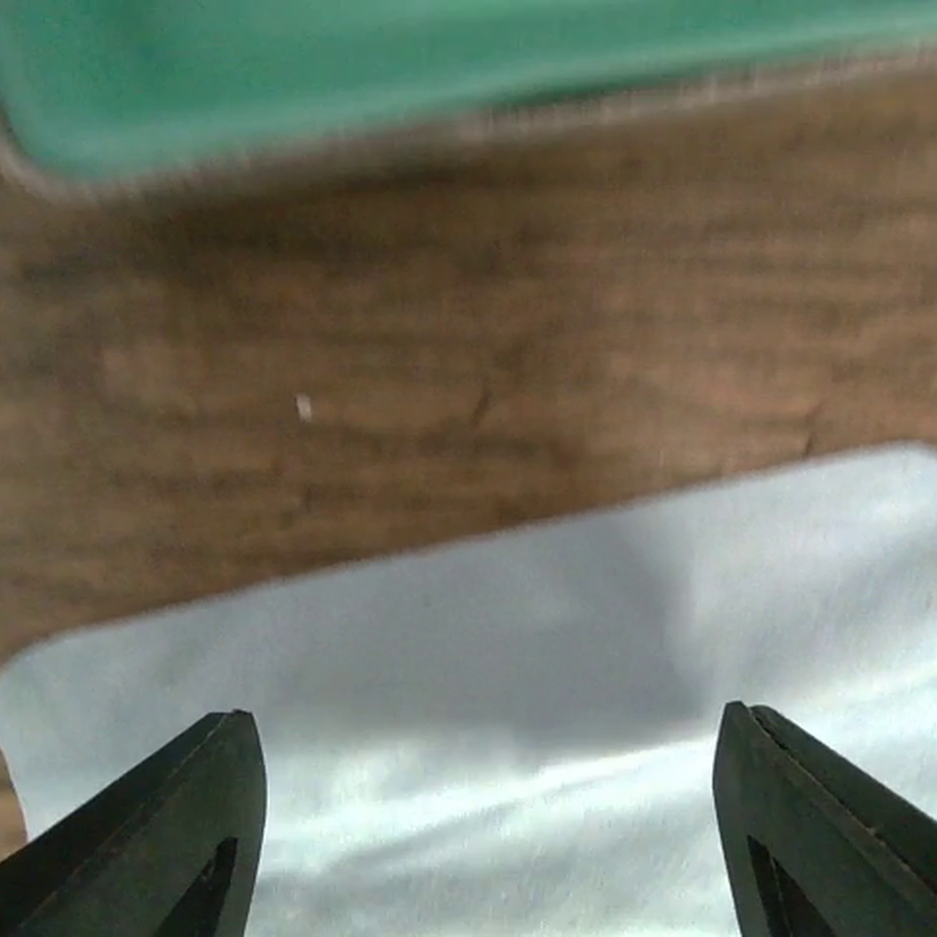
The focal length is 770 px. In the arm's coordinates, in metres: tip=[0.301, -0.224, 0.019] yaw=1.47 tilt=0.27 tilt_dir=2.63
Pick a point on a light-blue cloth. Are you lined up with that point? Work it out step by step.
Light-blue cloth: at (498, 662)
Where the gripper would land: (481, 709)
Offset right in the picture ≈ 0.002 m
Offset up in the picture ≈ 0.007 m
Picture right, in the arm's axes = (cos(yaw), sin(yaw)) = (cos(1.47), sin(1.47)) = (0.101, 0.995)
Picture up, in the arm's axes = (-sin(yaw), cos(yaw)) = (-0.995, 0.101)
Move = offset right * picture right + offset up * picture up = 0.002 * (0.101, 0.995) + 0.007 * (-0.995, 0.101) = (-0.007, 0.003) m
Goal = tip + move = (0.301, -0.224) + (-0.007, 0.003) = (0.294, -0.221) m
Distance to move = sqrt((-0.007)^2 + 0.003^2) = 0.008 m
Lined up (within 0.02 m)? 0.008 < 0.02, so yes
